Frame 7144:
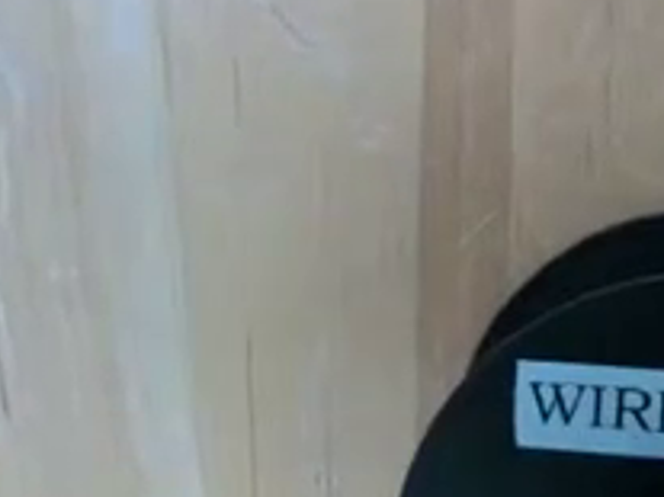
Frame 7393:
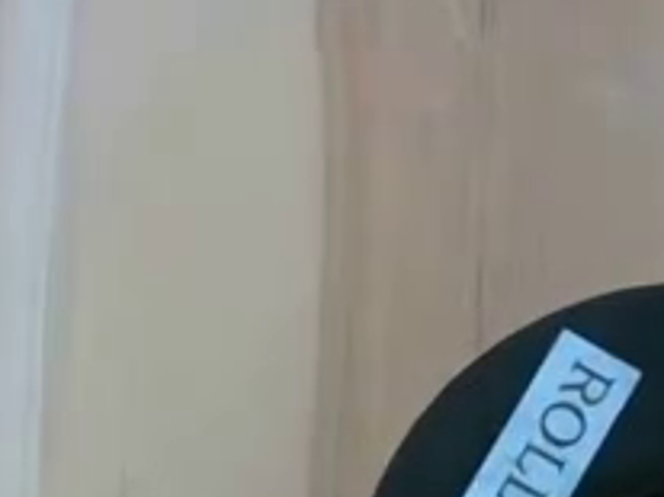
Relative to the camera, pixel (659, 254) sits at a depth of 13.1 cm.
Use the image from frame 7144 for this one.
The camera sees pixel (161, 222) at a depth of 14.4 cm.
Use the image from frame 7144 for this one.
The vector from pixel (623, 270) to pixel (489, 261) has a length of 2.7 cm.
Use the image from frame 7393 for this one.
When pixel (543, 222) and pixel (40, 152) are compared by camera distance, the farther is pixel (40, 152).
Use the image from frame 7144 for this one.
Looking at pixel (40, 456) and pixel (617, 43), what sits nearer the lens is pixel (617, 43).
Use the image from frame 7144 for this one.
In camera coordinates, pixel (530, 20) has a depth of 12.5 cm.
